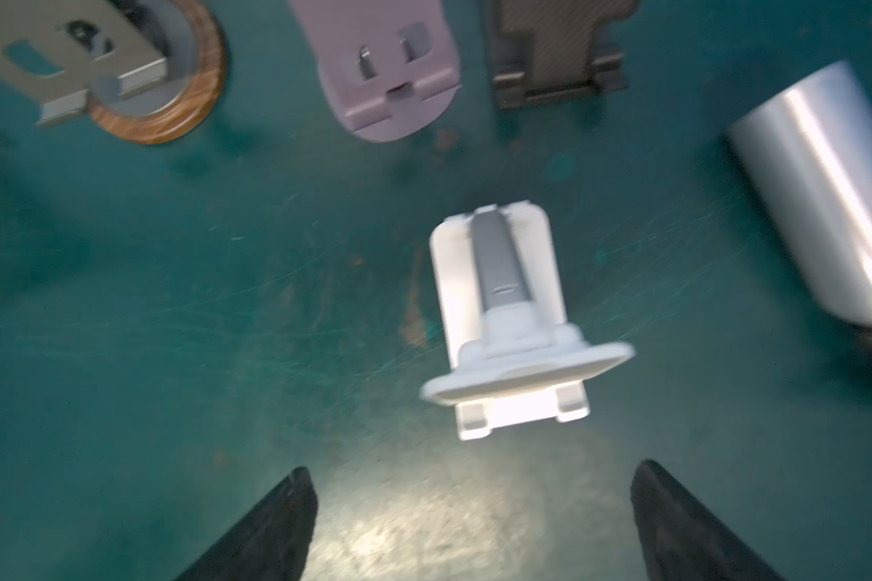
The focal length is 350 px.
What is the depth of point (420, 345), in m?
0.203
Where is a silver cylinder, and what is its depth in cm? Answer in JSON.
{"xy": [842, 195], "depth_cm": 16.0}
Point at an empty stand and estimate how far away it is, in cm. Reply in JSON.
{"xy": [496, 321], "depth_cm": 12.5}
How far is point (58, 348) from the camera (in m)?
0.213
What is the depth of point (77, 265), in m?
0.215
